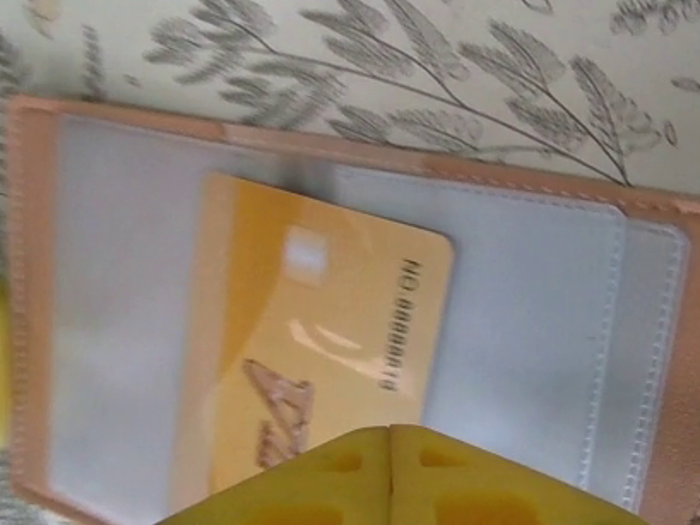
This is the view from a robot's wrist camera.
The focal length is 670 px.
pixel (x=514, y=423) z-depth (cm)	12.5
pixel (x=141, y=460) distance to camera (cm)	16.3
pixel (x=695, y=236) camera depth (cm)	10.3
Euclidean pixel (x=486, y=305)–pixel (x=141, y=460) (cm)	9.3
more remote of pixel (x=139, y=298) and pixel (x=551, y=330)	pixel (x=139, y=298)
lens-to-pixel (x=524, y=173) distance (cm)	11.6
